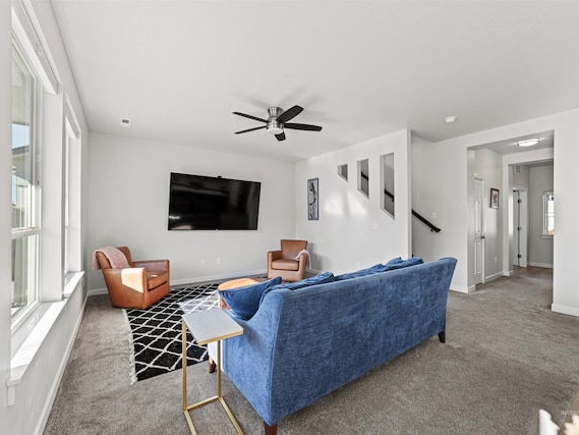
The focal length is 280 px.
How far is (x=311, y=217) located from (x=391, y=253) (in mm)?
2147

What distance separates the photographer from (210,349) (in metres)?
2.14

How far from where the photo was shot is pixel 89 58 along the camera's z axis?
2.43 metres

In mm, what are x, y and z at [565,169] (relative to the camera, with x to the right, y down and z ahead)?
(3581, -622, 3688)

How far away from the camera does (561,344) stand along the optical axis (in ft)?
9.04

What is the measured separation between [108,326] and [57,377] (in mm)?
1144

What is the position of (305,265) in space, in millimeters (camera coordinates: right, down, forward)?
(300, 890, 5187)

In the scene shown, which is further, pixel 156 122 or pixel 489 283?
pixel 489 283

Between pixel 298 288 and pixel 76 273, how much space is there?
290 cm

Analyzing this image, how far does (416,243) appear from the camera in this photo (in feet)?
17.0

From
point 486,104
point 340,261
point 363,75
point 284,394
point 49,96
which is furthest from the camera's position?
point 340,261

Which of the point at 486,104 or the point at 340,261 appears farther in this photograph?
the point at 340,261

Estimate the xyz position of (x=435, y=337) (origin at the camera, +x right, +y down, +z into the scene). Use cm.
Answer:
(148, 122, 287)

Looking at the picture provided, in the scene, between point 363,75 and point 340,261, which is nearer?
point 363,75

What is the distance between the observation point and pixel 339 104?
3382mm

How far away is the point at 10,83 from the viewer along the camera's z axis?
1206 mm

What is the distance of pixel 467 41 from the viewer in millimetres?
2219

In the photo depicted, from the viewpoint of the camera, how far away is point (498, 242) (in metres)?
5.76

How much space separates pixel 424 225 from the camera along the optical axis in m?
5.11

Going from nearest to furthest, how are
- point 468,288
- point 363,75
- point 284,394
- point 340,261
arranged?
1. point 284,394
2. point 363,75
3. point 468,288
4. point 340,261

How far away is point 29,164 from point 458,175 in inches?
216

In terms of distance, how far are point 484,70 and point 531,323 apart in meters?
2.86

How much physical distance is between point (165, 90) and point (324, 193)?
3.73 meters
